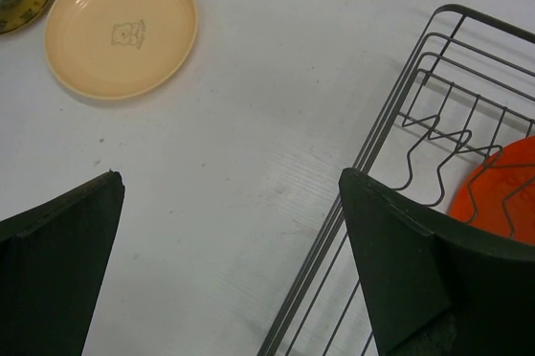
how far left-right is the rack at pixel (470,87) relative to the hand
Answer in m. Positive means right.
0.271
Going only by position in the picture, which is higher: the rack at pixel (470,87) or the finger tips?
the rack at pixel (470,87)
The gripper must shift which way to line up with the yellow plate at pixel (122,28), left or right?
left
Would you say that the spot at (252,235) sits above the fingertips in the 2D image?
no
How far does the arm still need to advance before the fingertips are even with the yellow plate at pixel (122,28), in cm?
33.6
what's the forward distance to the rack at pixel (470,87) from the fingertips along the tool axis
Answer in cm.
23.7
